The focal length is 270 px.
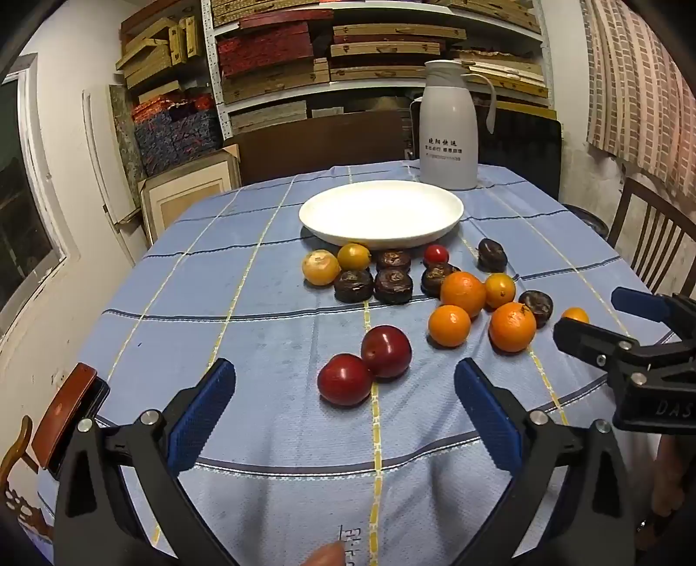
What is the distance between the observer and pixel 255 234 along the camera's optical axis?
1.470 feet

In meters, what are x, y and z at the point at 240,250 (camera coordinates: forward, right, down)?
(0.408, -0.168, -0.058)

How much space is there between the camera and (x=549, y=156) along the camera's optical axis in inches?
42.88

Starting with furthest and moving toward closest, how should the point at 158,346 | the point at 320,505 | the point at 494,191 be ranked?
the point at 494,191 → the point at 158,346 → the point at 320,505

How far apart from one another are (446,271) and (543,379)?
0.15m

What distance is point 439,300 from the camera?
0.27 metres

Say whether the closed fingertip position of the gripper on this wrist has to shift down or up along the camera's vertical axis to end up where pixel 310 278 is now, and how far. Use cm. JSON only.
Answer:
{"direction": "up", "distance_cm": 4.4}

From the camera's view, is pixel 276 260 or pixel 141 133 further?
pixel 141 133

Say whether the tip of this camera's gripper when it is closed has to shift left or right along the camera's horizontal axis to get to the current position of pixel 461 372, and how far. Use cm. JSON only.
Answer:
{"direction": "right", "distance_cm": 5.1}

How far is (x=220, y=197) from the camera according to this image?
0.68m

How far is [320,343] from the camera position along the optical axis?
24.4 centimetres

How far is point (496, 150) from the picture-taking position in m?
1.16

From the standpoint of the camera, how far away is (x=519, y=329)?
18.6 cm

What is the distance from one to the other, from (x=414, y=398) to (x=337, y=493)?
0.299 ft

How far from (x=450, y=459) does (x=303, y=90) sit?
139.1 centimetres

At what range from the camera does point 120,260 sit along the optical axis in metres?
1.05

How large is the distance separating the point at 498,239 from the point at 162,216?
152.2 centimetres

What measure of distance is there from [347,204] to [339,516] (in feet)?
1.51

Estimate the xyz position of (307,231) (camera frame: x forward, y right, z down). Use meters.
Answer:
(0.427, -0.060, -0.090)

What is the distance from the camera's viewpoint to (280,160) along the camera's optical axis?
46.60 inches

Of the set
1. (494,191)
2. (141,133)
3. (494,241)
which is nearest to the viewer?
(494,241)

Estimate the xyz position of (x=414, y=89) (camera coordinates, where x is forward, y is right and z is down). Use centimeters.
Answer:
(107.3, 36.1, -101.4)

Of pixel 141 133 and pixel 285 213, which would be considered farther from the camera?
pixel 141 133

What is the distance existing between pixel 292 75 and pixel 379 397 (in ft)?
4.40

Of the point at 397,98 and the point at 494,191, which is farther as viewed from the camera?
the point at 397,98

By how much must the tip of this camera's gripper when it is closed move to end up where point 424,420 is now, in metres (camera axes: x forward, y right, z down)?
(0.040, 0.058, 0.061)

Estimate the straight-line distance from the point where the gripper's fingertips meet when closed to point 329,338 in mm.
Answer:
118
